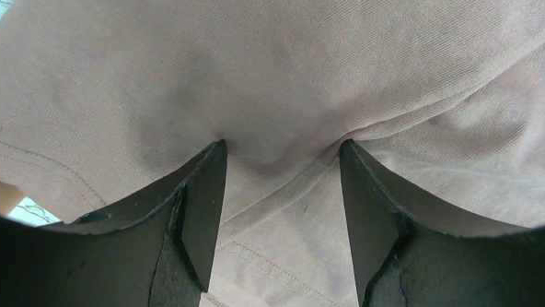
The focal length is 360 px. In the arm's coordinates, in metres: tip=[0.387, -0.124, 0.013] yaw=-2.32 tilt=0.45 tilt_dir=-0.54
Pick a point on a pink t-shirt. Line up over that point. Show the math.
Pink t-shirt: pixel (290, 19)
Where the gripper would land: (281, 148)
Gap right in the picture: about 0.004 m
Gap up in the picture: about 0.054 m
Picture right, in the arm's axes = (cos(yaw), sin(yaw)) = (cos(-2.32), sin(-2.32)) = (-0.681, -0.732)
Picture up, in the arm's axes = (-sin(yaw), cos(yaw)) = (0.732, -0.681)
Move = gap right * picture right + gap up * picture up = 0.004 * (-0.681, -0.732) + 0.054 * (0.732, -0.681) = (0.037, -0.040) m
Goal = tip + move = (0.387, -0.124) + (0.037, -0.040) = (0.424, -0.164) m
Distance to move = sqrt(0.037^2 + (-0.040)^2) = 0.054 m
Already lined up (within 0.02 m)? 0.054 >= 0.02, so no
